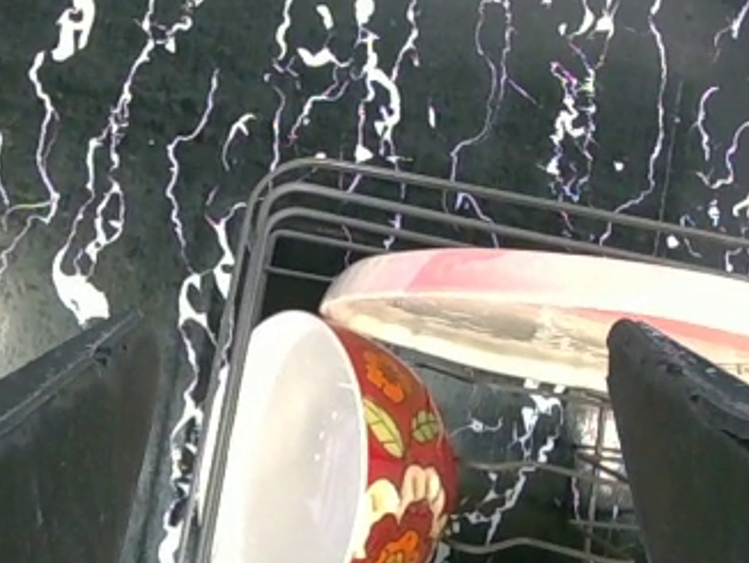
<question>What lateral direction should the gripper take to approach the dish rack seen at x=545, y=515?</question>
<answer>right</answer>
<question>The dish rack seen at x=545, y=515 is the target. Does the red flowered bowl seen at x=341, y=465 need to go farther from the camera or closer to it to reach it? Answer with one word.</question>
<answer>farther</answer>
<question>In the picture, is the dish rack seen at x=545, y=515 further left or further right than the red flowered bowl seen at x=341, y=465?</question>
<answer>right</answer>
